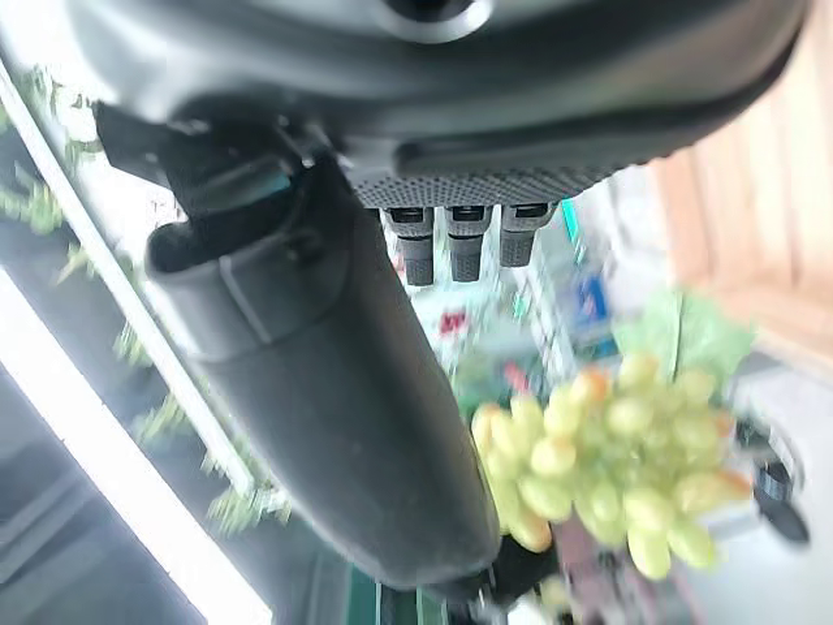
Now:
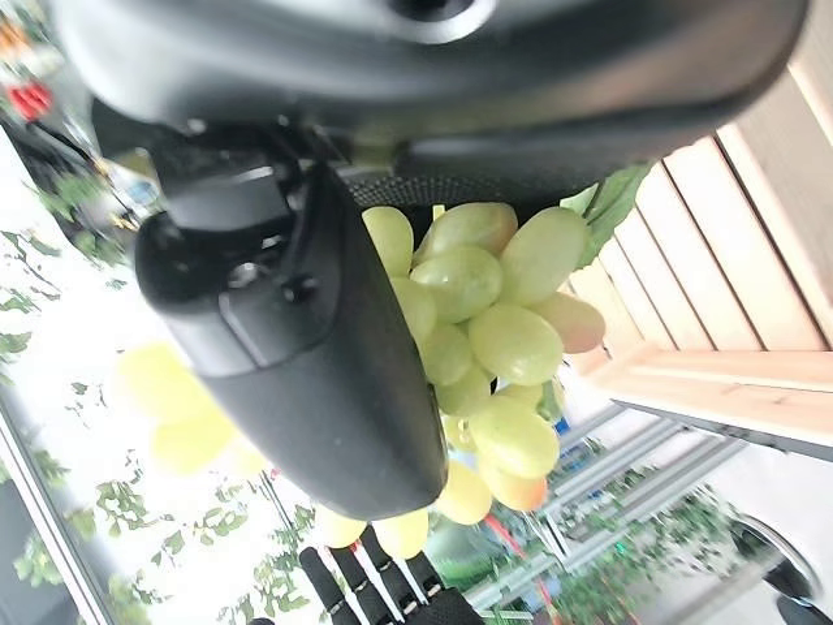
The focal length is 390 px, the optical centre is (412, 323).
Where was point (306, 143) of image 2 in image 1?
on the gripper
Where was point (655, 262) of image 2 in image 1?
[817, 184]
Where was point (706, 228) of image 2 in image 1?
out of view
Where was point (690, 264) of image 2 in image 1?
out of view
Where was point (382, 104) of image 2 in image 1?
on the gripper
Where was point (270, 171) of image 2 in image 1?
moved
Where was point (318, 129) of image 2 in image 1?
on the gripper
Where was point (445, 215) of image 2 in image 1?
moved
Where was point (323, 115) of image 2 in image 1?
on the gripper
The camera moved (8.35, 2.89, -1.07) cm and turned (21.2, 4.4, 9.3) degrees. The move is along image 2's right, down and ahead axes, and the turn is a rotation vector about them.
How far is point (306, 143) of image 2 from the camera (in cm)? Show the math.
In image 1: it moves with the camera, so can't triangulate
Estimated depth ≈ 5.7 cm
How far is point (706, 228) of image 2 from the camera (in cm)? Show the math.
In image 1: out of view, so can't triangulate
Estimated depth ≈ 41.3 cm
